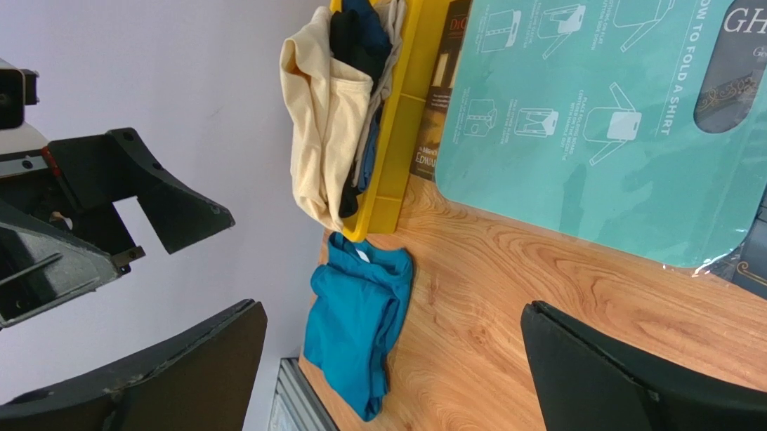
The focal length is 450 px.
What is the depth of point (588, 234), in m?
0.342
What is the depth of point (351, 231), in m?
0.579
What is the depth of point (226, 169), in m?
0.755
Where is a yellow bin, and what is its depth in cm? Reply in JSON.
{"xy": [375, 220], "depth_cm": 57.1}
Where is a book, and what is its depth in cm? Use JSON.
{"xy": [418, 160], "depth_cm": 54.6}
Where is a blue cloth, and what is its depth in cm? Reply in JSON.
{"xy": [362, 290], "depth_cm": 61.4}
